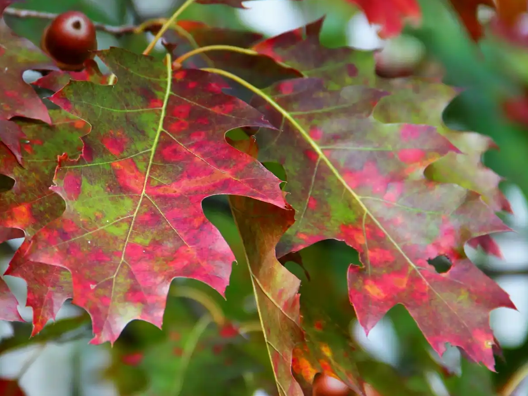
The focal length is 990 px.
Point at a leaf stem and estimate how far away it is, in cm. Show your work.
Pixel: (213, 49)
Edges: (174, 59), (257, 51)
Span in pixels = sqrt((257 - 174)^2 + (59 - 51)^2) = 83 px
Physical span ≈ 2.8 cm
Depth = focal length * physical span / span in pixels = 990 * 2.8 / 83 = 33.4 cm
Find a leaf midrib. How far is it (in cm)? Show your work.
Pixel: (147, 168)
Edges: (110, 300), (169, 54)
Span in pixels = sqrt((169 - 110)^2 + (300 - 54)^2) = 253 px
Physical span ≈ 8.0 cm
Depth = focal length * physical span / span in pixels = 990 * 8.0 / 253 = 31.3 cm
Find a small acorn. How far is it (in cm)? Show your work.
Pixel: (70, 40)
Edges: (67, 70), (72, 11)
Span in pixels = sqrt((72 - 67)^2 + (70 - 11)^2) = 59 px
Physical span ≈ 2.0 cm
Depth = focal length * physical span / span in pixels = 990 * 2.0 / 59 = 33.6 cm
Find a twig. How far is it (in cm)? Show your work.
Pixel: (98, 25)
Edges: (4, 12), (157, 28)
Span in pixels = sqrt((157 - 4)^2 + (28 - 12)^2) = 154 px
Physical span ≈ 5.8 cm
Depth = focal length * physical span / span in pixels = 990 * 5.8 / 154 = 37.3 cm
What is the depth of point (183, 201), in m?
0.285
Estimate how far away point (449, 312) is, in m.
0.304
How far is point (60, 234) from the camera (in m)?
0.273
